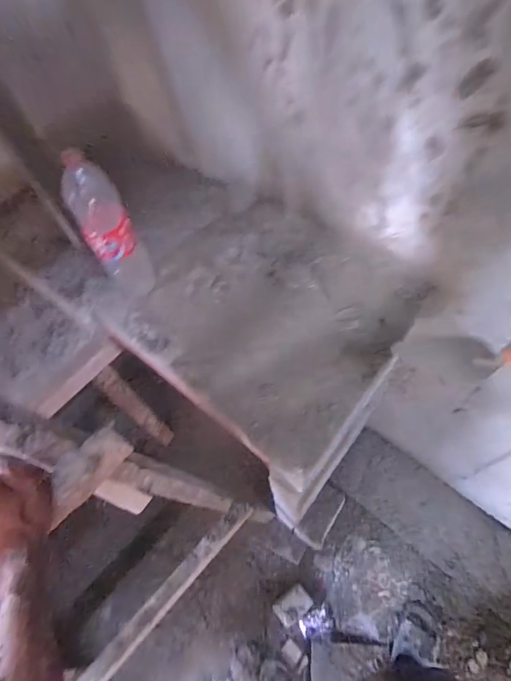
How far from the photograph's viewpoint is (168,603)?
92.4cm

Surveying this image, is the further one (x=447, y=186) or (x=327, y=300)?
(x=327, y=300)

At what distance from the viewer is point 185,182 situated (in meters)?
0.943

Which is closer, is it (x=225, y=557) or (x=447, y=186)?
(x=447, y=186)

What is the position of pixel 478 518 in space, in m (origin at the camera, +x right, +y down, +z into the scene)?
(0.833, 0.665, 1.362)

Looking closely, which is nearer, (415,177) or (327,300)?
(415,177)

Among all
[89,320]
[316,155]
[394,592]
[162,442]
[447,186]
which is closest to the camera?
[447,186]

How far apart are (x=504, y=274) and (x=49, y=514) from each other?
31.43 inches

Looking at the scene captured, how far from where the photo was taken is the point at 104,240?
69.2 centimetres

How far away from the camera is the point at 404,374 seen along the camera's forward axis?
1.084 meters

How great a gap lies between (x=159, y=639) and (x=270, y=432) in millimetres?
1112

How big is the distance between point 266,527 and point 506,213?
1280 mm

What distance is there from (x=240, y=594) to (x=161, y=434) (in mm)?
667

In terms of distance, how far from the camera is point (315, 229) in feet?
2.803

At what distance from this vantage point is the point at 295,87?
680 millimetres

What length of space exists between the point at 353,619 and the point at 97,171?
1539 millimetres

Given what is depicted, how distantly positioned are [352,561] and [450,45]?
1.482 metres

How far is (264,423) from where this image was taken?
652 mm

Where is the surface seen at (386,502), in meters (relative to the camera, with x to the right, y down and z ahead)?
(0.502, 0.620, 1.397)

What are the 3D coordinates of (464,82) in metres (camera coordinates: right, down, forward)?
(0.284, -0.351, 0.496)

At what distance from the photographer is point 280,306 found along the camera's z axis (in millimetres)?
763

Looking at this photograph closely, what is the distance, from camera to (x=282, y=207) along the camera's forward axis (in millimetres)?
888

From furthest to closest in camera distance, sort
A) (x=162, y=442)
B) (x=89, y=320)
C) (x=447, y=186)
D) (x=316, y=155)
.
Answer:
1. (x=162, y=442)
2. (x=89, y=320)
3. (x=316, y=155)
4. (x=447, y=186)
